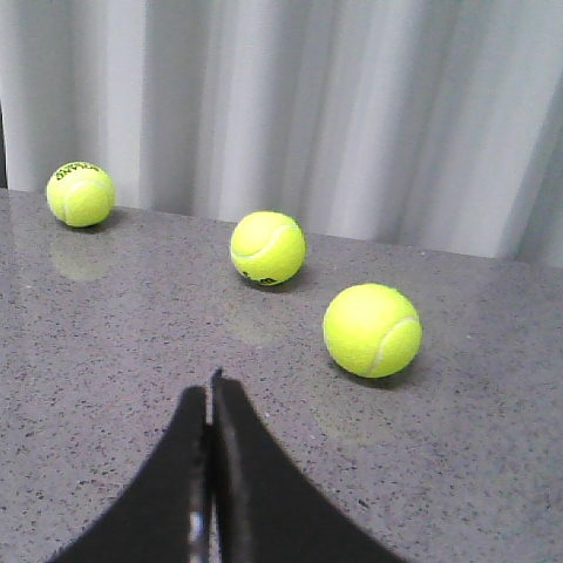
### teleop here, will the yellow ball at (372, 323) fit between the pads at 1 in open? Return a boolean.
False

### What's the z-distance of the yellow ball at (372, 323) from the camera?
About 0.391 m.

